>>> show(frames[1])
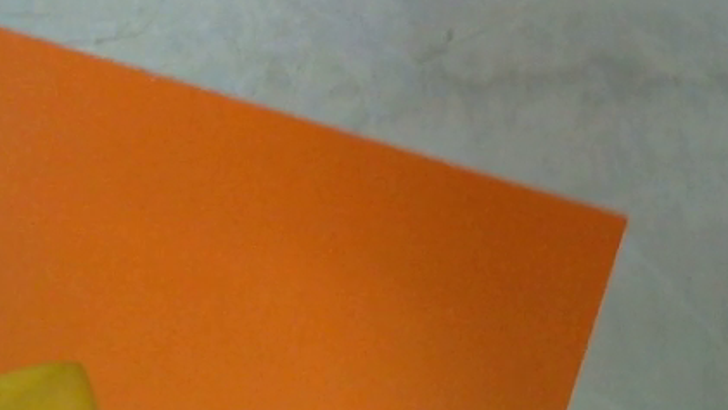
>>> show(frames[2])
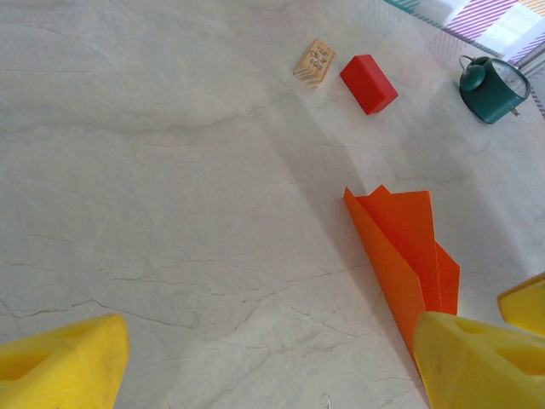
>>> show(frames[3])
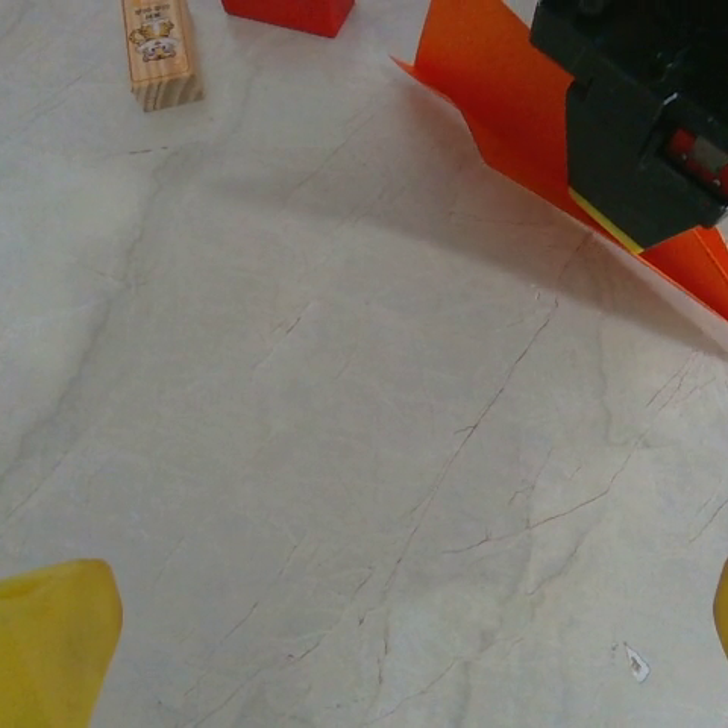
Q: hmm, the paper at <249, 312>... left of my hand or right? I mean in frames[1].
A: For the paper at <249, 312>, it's left.
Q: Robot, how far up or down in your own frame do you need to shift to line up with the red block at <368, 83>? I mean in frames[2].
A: Roughly 33 mm up.
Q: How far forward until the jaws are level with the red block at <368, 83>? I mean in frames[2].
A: Around 316 mm to go.
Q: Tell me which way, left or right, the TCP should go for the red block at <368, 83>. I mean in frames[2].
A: It's right for the red block at <368, 83>.
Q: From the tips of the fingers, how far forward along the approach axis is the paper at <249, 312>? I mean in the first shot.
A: Close to 35 mm.
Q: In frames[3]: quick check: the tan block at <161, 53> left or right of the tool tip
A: Left for the tan block at <161, 53>.
